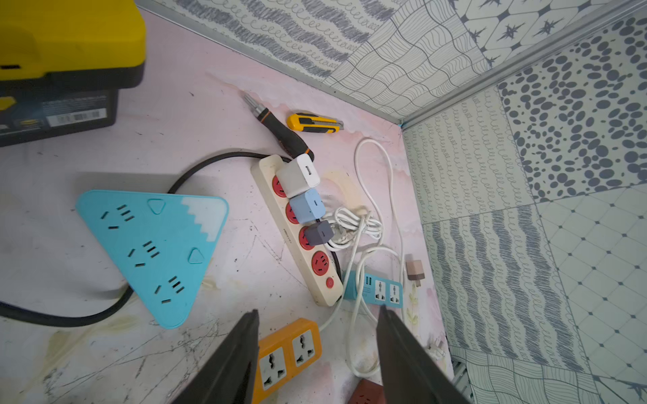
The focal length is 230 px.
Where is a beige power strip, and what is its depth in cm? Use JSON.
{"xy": [298, 241], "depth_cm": 35.8}
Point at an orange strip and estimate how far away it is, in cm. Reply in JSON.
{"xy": [286, 352], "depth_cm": 30.3}
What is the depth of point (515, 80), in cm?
60.9
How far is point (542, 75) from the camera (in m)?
0.569
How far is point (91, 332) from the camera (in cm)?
21.7
